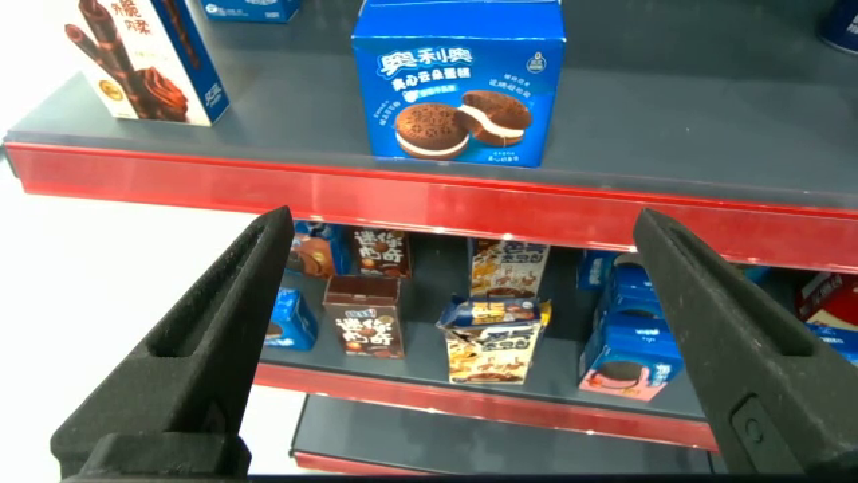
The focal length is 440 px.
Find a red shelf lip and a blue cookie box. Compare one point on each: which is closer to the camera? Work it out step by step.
Red shelf lip: at (134, 175), depth ≈ 30.8 cm
Blue cookie box: at (459, 81), depth ≈ 22.8 cm
Compare the depths: 22.8 < 30.8
Answer: blue cookie box
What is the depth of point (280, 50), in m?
0.383
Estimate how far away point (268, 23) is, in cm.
41.8
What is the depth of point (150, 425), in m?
0.067
